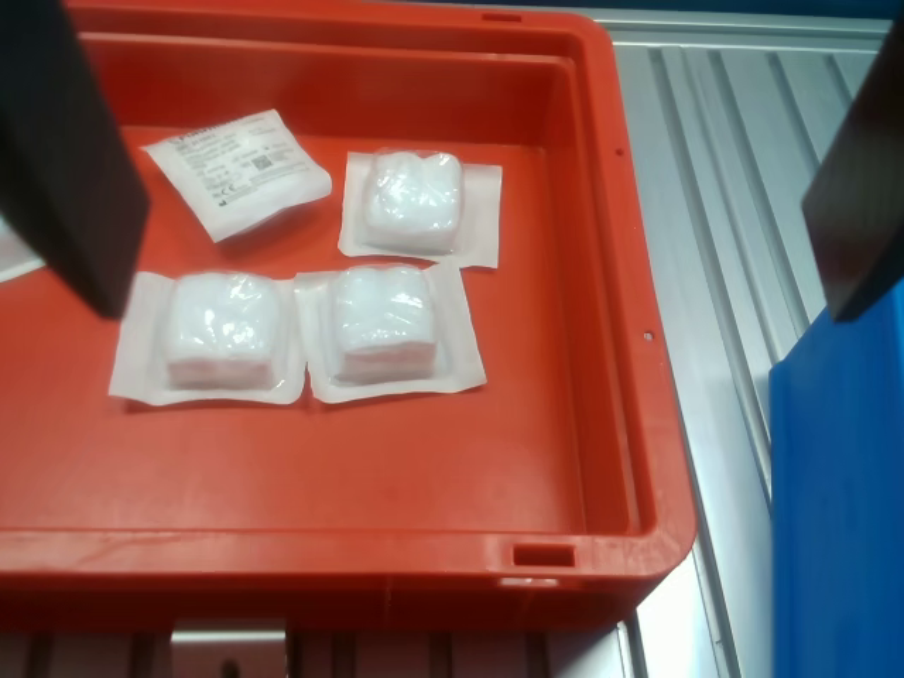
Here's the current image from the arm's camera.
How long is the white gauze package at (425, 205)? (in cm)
8.5
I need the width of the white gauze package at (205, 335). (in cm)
8.2
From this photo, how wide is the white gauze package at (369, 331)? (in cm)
8.2
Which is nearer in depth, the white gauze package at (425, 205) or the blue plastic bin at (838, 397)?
blue plastic bin
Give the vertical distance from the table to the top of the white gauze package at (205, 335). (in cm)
3.0
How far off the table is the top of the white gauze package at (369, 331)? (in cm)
3.3
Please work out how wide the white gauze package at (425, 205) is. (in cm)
5.7
